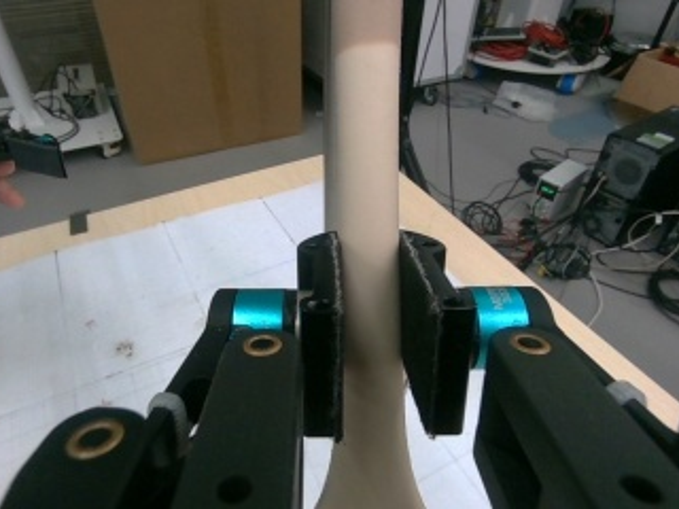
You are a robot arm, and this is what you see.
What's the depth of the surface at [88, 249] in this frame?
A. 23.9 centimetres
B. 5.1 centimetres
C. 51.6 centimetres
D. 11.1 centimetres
C. 51.6 centimetres
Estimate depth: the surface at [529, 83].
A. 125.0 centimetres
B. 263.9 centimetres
B. 263.9 centimetres
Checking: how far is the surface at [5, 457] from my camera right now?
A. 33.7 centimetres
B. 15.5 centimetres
A. 33.7 centimetres
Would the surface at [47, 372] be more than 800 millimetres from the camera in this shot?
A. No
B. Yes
A. No
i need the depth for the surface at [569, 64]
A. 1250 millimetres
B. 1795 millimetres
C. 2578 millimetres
C. 2578 millimetres
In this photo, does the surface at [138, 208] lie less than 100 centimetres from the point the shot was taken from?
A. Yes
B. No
A. Yes
